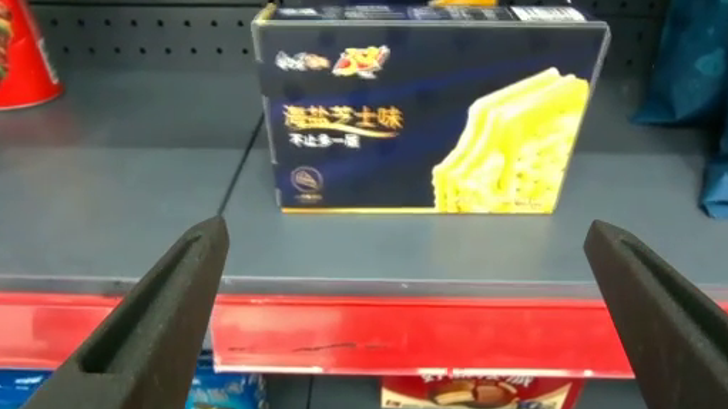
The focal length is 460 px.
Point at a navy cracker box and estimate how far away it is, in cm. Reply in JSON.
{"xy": [425, 97], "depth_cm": 23.5}
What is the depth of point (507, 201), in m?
0.28
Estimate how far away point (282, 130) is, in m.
0.25
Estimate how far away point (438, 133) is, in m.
0.25
